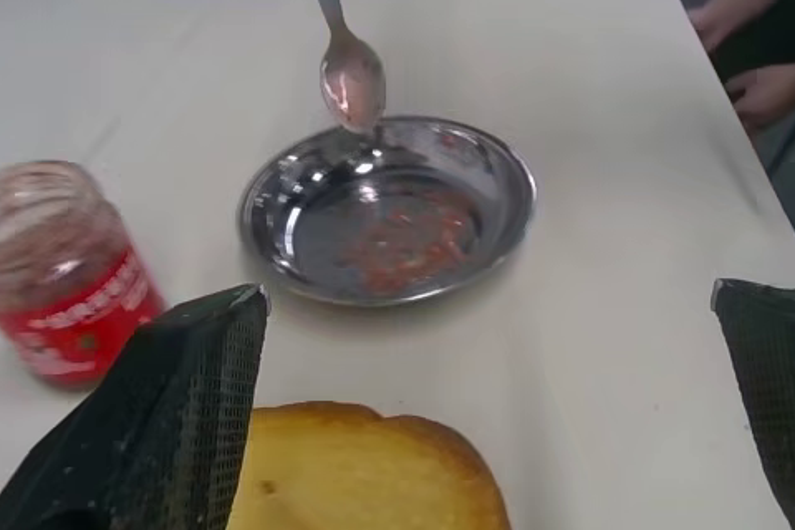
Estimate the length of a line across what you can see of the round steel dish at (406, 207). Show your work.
Actual span ≈ 13.4 cm
Opposite edges: (246, 241), (532, 182)
Span in pixels = √((532 - 246)² + (241 - 182)²) = 292 px
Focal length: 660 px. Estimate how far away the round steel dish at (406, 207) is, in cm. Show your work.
Depth = focal length · actual span / span in pixels = 660 · 13.4 / 292 = 30.3 cm
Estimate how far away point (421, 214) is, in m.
0.33
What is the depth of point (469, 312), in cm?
28.5
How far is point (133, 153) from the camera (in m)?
0.40
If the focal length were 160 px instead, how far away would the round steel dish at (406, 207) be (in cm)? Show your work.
Depth = focal length · actual span / span in pixels = 160 · 13.4 / 292 = 7.3 cm
